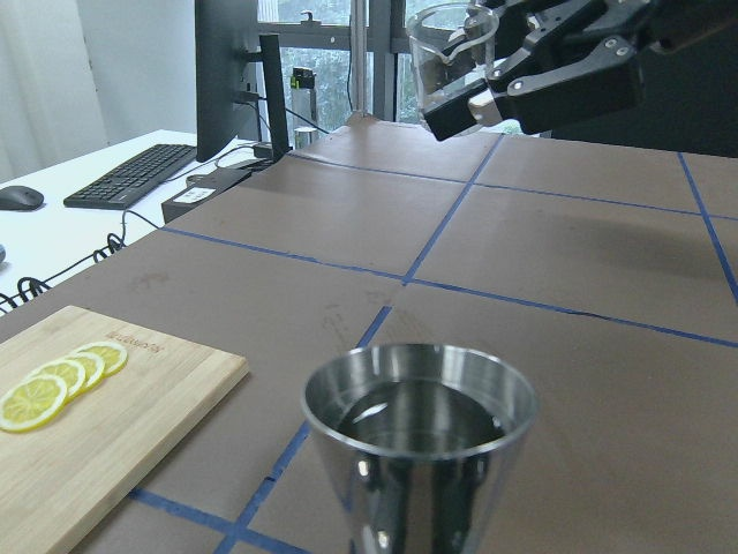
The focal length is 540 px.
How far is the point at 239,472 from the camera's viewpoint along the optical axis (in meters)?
0.424

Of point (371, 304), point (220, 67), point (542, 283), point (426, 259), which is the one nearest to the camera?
point (371, 304)

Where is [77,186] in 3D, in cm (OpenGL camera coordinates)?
(-68.8, 22.1, -126.3)

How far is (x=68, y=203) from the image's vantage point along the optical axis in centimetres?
115.4

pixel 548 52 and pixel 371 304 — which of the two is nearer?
pixel 548 52

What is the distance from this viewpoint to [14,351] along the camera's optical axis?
52.5 cm

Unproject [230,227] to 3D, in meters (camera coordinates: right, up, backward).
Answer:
(-0.216, 0.081, -0.830)

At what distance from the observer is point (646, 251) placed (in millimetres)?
776

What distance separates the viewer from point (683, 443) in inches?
17.93

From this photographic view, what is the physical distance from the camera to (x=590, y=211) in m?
0.905

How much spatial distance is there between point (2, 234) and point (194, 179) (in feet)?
1.239

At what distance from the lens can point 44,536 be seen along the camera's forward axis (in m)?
0.355

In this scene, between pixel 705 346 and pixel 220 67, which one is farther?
pixel 220 67

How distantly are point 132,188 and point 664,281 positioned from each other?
107.4 cm

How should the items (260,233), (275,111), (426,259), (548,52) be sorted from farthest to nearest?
1. (275,111)
2. (260,233)
3. (426,259)
4. (548,52)

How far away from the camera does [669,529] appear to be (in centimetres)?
38.4

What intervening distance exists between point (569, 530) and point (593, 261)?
0.452 meters

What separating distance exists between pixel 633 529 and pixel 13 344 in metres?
0.579

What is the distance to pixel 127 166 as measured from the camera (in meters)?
1.338

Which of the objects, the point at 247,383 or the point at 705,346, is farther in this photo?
the point at 705,346

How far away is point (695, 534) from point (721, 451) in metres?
0.100

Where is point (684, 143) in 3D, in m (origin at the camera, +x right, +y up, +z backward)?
(0.812, 0.352, -1.380)

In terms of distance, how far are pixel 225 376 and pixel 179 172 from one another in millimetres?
987
